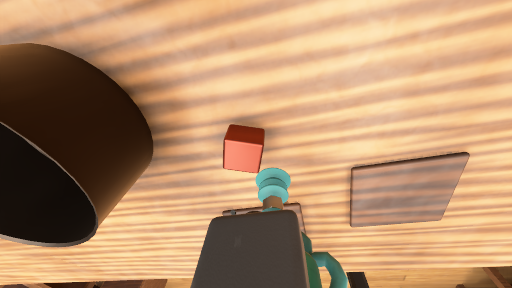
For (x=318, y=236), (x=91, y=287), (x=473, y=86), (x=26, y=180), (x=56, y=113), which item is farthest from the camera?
(x=91, y=287)

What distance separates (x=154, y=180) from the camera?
15.64 inches

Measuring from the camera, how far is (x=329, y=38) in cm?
23.2

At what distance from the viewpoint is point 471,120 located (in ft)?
0.911

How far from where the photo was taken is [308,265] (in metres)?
0.073

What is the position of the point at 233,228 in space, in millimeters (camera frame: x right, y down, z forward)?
(-7, 28, 62)

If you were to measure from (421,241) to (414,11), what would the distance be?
1.666 ft

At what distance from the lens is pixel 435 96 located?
26.2cm

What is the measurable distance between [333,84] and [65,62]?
354 millimetres

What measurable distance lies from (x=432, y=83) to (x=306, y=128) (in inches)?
6.85

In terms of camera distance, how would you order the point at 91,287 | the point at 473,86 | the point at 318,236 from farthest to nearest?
1. the point at 91,287
2. the point at 318,236
3. the point at 473,86

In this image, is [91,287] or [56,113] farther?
[91,287]

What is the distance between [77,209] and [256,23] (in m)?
0.430

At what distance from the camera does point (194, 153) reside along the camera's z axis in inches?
13.73

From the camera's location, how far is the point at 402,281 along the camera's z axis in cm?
240.6

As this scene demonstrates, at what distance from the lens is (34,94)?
7.54 inches

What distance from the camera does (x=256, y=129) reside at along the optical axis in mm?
300

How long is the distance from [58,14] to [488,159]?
671mm

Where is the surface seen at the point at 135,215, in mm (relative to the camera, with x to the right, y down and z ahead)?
(-306, 181, 475)

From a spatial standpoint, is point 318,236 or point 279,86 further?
point 318,236

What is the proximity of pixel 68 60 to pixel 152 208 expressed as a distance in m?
0.337

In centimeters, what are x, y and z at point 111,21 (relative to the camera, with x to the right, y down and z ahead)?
(-18.3, -15.5, 23.7)

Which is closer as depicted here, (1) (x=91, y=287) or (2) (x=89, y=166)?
(2) (x=89, y=166)
